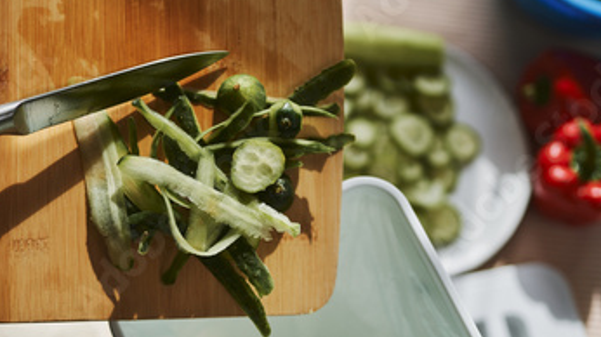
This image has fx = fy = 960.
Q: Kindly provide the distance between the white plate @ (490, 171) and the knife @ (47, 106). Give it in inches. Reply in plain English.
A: Close to 15.3 in.
